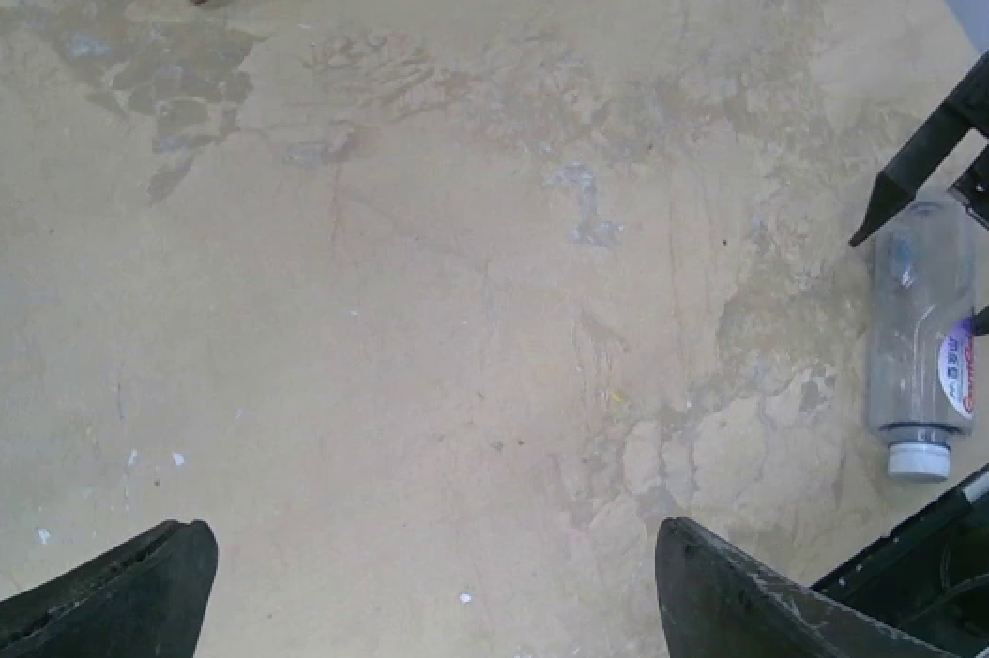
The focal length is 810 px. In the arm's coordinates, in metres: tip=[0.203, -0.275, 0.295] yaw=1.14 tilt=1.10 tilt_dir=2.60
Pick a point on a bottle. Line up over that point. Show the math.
Bottle: at (920, 332)
Where the gripper would land: (329, 578)
Gap right in the image: about 0.336 m
Gap up in the image: about 0.146 m
Image right, in the arm's axes = (cos(yaw), sin(yaw)) = (cos(1.14), sin(1.14)) = (0.418, 0.909)
Image up, in the arm's axes = (-sin(yaw), cos(yaw)) = (-0.909, 0.418)
Move = gap right * image right + gap up * image up = 0.336 * (0.418, 0.909) + 0.146 * (-0.909, 0.418) = (0.008, 0.366) m
Goal = tip + move = (0.203, -0.275) + (0.008, 0.366) = (0.211, 0.091) m
Length of the move = sqrt(0.008^2 + 0.366^2) = 0.366 m
Lined up already (within 0.02 m)? 0.366 >= 0.02, so no
